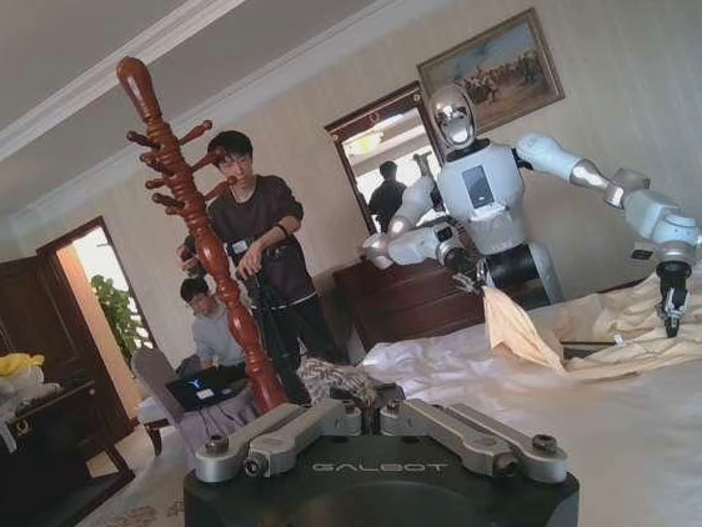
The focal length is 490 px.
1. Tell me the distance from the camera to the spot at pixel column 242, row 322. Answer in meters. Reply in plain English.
It's roughly 1.46 m from the lens.
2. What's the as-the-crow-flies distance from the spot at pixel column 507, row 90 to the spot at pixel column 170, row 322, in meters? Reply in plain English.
Best guess: 3.44 m.
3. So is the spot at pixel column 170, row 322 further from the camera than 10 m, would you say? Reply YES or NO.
NO
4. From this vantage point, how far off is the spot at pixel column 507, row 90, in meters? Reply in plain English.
3.34 m, roughly.
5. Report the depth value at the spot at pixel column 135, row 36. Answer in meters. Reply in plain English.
That's 2.90 m.
